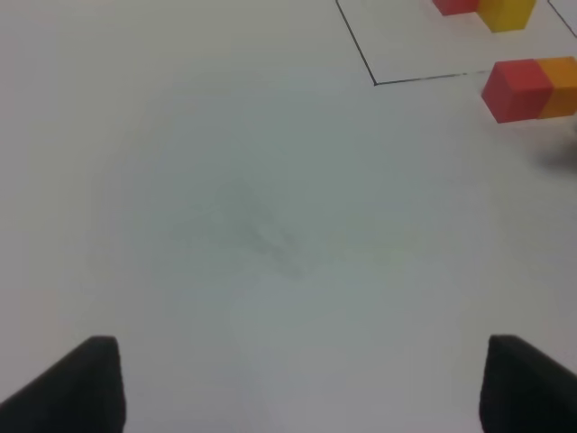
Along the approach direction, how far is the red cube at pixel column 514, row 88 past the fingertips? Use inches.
roughly 13.0 inches
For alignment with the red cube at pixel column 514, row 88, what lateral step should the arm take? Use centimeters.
right: 17.0 centimeters
